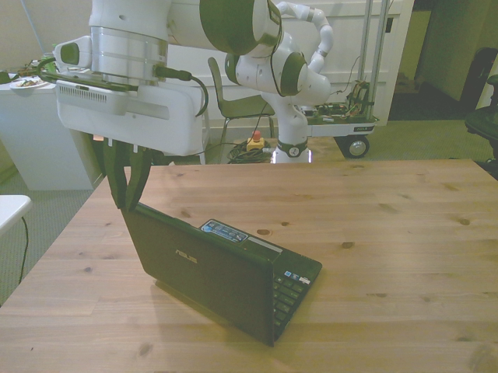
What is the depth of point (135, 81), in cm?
35.3
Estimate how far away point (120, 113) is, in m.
0.372
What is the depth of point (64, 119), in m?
0.403
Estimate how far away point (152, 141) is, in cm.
36.7
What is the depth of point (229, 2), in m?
0.345
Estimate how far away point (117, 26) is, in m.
0.318
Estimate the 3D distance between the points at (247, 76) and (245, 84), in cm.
3.6
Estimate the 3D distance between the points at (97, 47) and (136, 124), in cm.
9.0
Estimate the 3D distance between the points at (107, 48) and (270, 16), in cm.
24.4
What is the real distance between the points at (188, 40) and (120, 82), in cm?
11.4
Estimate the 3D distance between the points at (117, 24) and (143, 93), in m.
0.073
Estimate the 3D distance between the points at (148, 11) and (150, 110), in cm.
10.5
